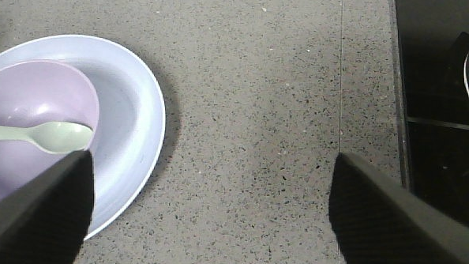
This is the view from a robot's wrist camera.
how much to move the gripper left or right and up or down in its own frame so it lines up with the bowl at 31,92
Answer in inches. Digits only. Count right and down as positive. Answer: -7.4, 3.2
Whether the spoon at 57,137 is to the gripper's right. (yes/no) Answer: No
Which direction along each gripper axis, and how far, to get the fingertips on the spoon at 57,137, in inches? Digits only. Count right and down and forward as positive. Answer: -5.8, 4.2, 8.8
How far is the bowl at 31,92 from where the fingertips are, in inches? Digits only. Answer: 13.3
